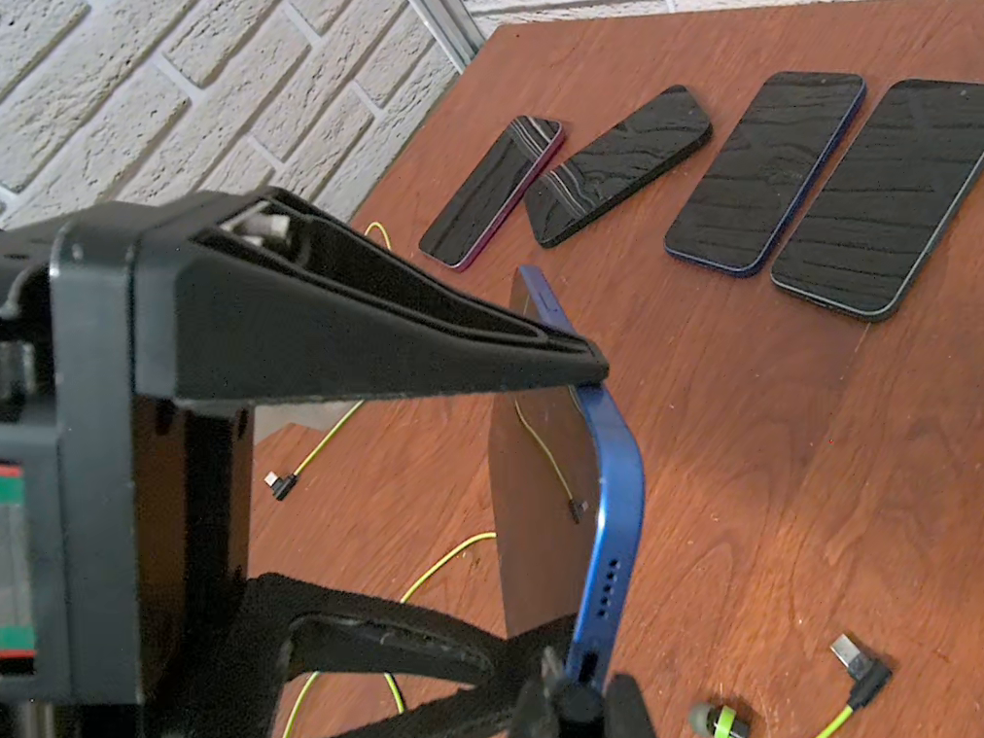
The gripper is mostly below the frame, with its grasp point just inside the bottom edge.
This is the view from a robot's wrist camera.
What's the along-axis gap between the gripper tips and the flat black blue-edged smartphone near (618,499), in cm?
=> Close to 2.8 cm.
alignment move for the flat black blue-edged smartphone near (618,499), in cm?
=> Shift 0.5 cm to the right and 1.5 cm up.
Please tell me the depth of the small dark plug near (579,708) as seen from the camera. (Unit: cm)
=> 8.3 cm or so.
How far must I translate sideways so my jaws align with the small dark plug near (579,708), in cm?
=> It's 0.1 cm to the left.
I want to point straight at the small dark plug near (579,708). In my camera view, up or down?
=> Up, as the camera sees it.
